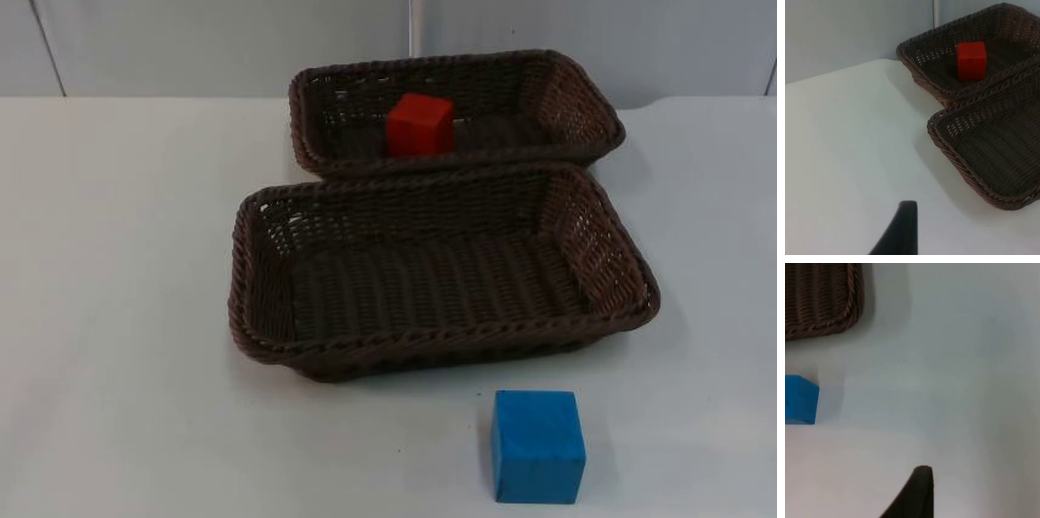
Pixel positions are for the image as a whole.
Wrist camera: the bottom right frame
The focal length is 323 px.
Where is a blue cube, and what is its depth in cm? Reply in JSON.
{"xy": [796, 400], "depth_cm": 35.4}
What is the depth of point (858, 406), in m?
0.395
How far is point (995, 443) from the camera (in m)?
0.368
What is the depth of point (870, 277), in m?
0.441
